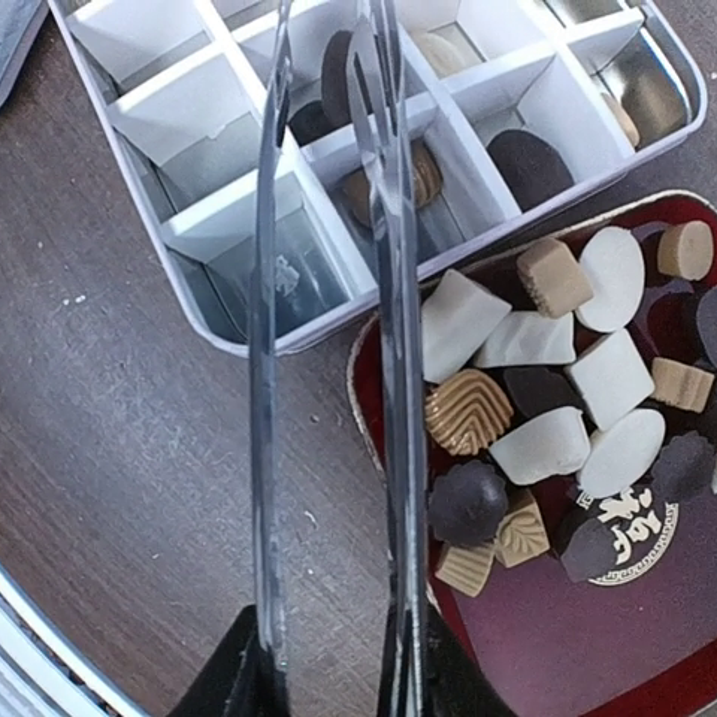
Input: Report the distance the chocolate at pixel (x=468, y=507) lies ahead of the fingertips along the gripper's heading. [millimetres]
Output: 65 mm
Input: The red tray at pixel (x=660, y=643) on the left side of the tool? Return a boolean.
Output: False
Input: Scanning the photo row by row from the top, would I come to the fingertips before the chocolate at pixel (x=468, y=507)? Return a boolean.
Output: False
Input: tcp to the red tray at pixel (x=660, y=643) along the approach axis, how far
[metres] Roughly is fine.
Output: 0.05 m
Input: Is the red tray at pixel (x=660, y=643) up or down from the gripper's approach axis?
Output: Down
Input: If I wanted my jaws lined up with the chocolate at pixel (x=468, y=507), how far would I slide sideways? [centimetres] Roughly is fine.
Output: 4 cm to the right
